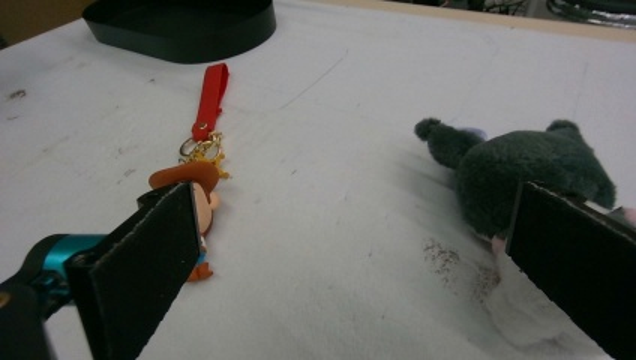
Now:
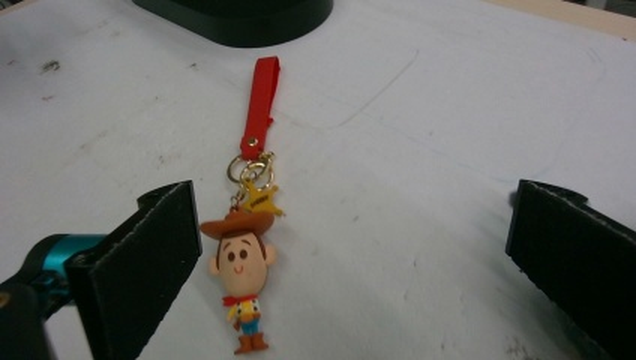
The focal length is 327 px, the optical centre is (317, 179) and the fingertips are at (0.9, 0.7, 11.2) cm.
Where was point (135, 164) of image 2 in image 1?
[95, 157]
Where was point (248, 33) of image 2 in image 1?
[199, 49]
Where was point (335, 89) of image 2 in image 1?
[277, 83]
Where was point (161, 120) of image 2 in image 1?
[121, 123]
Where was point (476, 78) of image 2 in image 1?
[395, 64]
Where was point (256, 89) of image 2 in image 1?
[206, 89]
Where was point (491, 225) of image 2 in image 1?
[409, 161]
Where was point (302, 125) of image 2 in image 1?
[248, 111]
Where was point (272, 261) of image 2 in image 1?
[216, 206]
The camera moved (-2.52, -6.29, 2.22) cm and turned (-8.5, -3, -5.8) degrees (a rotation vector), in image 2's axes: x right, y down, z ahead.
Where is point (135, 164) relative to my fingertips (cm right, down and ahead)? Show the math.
In image 1: (95, 157)
Lens distortion: small
Corrected for the turn = (95, 157) rotated by (8.5, 3, 5.8) degrees = (120, 88)
Shift in y = 88 - 164 = -76 px
Pixels from centre = 88 - 179 = -91 px
Depth = (focal length · move down - pixels from centre · move ahead) / shift = (327 · (-6.29) - (-91) · 2.22) / (-76) = (-2056.83 - (-202.02)) / (-76) = -1854.81 / (-76) = 24.4 cm
Right of the camera = (x - centre x) · depth / focal length = (135 - 317) · 24.4 / 327 = -13.6 cm
Down from the camera = (y - centre y) · depth / focal length = (164 - 179) · 24.4 / 327 = -1.1 cm
Offset = (right, down, depth) - fingertips = (-13.6, -1.1, 24.4) - (0.9, 0.7, 11.2) = (-14.5, -1.8, 13.2) cm
If I closed now, would that point be between the fingertips? no
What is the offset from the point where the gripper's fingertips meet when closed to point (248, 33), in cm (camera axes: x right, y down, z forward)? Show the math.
In image 1: (199, 49)
Lens distortion: small
Corrected for the turn = (199, 49) rotated by (8.5, 3, 5.8) degrees = (227, -20)
Shift in y = -20 - 33 = -53 px
Pixels from centre = -20 - 179 = -199 px
Depth = (focal length · move down - pixels from centre · move ahead) / shift = (327 · (-6.29) - (-199) · 2.22) / (-53) = (-2056.83 - (-441.78)) / (-53) = -1615.05 / (-53) = 30.5 cm
Right of the camera = (x - centre x) · depth / focal length = (248 - 317) · 30.5 / 327 = -6.4 cm
Down from the camera = (y - centre y) · depth / focal length = (33 - 179) · 30.5 / 327 = -13.6 cm
Offset = (right, down, depth) - fingertips = (-6.4, -13.6, 30.5) - (0.9, 0.7, 11.2) = (-7.3, -14.3, 19.3) cm
If I closed now, would that point be between the fingertips? no
